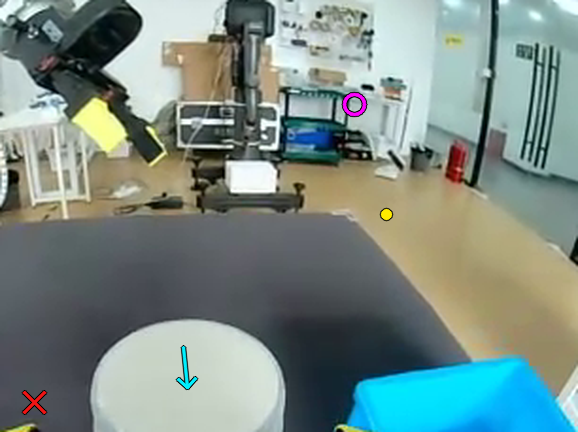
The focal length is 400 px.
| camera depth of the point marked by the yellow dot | 2.95 m |
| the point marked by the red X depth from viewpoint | 0.25 m |
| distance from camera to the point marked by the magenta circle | 4.43 m |
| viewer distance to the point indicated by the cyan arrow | 0.07 m |
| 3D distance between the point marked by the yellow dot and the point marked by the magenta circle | 1.94 m |
